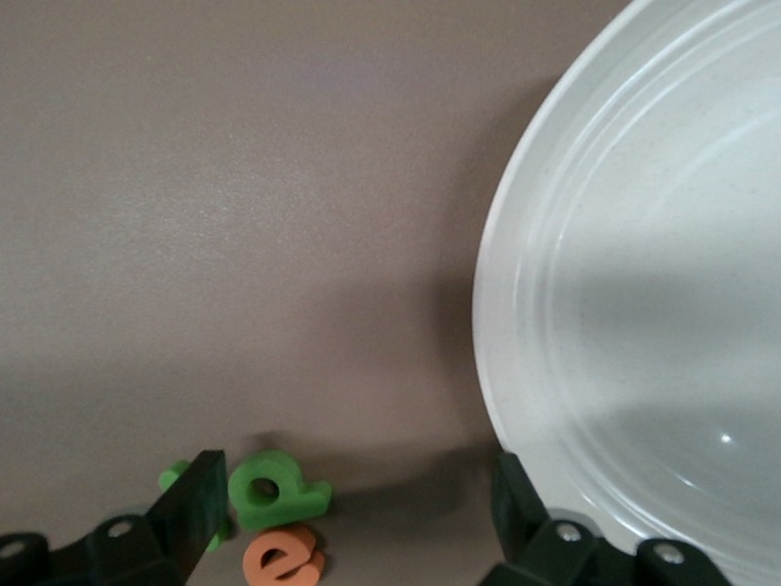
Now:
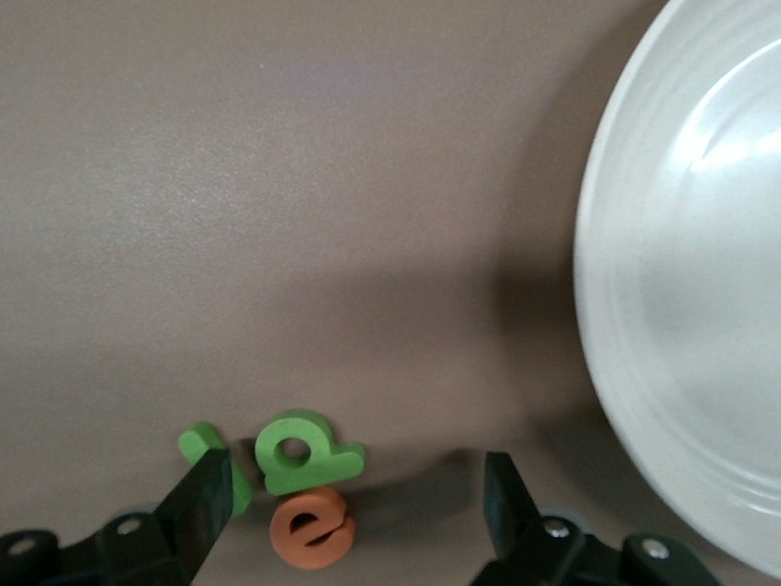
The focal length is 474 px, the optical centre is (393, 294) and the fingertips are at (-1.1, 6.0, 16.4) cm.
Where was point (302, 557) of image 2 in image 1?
out of view
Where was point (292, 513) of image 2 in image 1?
[262, 548]
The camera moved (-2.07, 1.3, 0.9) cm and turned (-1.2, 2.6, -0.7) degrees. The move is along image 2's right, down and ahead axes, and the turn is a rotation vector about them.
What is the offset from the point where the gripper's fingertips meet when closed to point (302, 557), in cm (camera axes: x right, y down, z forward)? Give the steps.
Same point in image 1: out of view, so can't triangulate
Estimated depth ≈ 15.4 cm
Right of the camera = (x - centre x) × depth / focal length = (302 - 393) × 15.4 / 474 = -3.0 cm
Down from the camera = (y - centre y) × depth / focal length = (557 - 294) × 15.4 / 474 = 8.5 cm
Offset = (right, down, depth) - fingertips = (-3.0, 8.5, 15.4) - (-1.1, 6.0, 16.4) = (-1.9, 2.5, -1.0) cm
Would the fingertips close on that exact spot? no
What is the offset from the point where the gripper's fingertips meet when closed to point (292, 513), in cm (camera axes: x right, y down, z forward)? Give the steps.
Same point in image 1: (262, 548)
Lens distortion: small
Corrected for the turn = (262, 548) rotated by (1.2, -2.6, 0.7) degrees = (237, 537)
Parallax in x = 237 - 292 = -55 px
Pixels from centre = 237 - 393 = -156 px
Depth = (focal length × move right - pixels from centre × move ahead) / parallax = (474 × (-2.07) - (-156) × 0.9) / (-55) = (-981.18 - (-140.4)) / (-55) = -840.78 / (-55) = 15.3 cm
Right of the camera = (x - centre x) × depth / focal length = (292 - 393) × 15.3 / 474 = -3.3 cm
Down from the camera = (y - centre y) × depth / focal length = (513 - 294) × 15.3 / 474 = 7.1 cm
Offset = (right, down, depth) - fingertips = (-3.3, 7.1, 15.3) - (-1.1, 6.0, 16.4) = (-2.2, 1.1, -1.1) cm
Would the fingertips close on that exact spot? maybe
